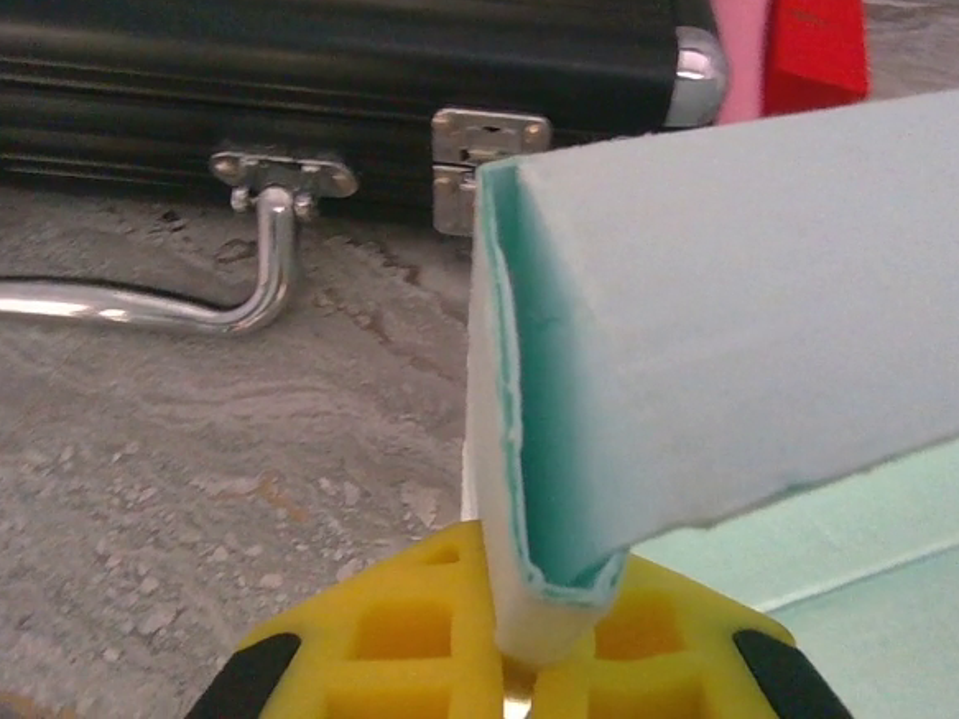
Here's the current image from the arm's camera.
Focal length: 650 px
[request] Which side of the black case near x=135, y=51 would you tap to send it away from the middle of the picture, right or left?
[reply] right
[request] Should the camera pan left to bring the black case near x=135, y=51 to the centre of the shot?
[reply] yes
